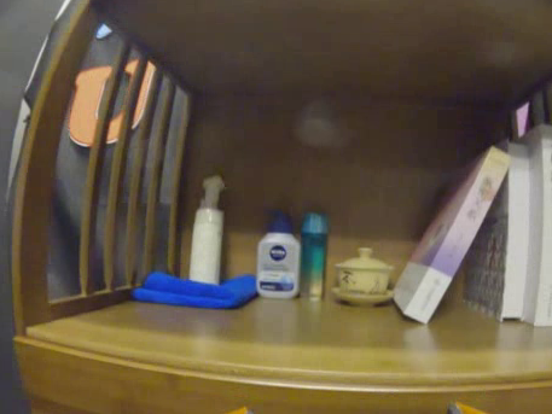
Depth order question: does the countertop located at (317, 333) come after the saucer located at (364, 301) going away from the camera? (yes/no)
No.
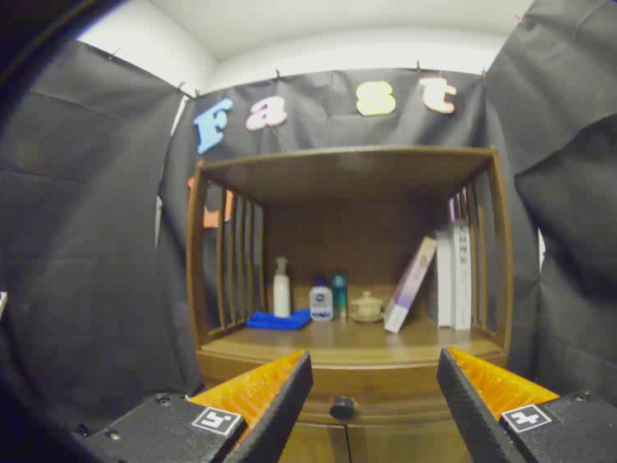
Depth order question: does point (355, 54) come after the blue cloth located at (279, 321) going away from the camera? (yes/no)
Yes.
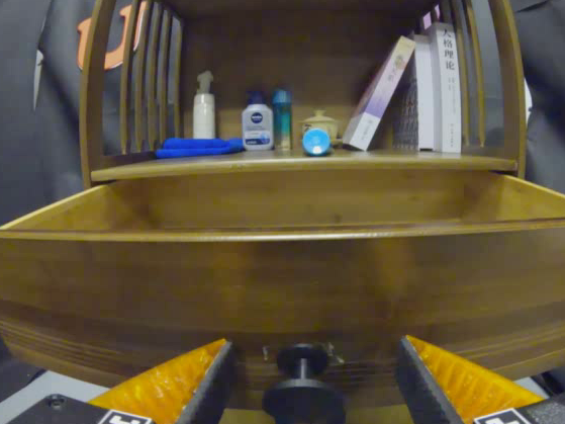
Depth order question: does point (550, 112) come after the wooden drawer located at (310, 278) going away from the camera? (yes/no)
Yes.
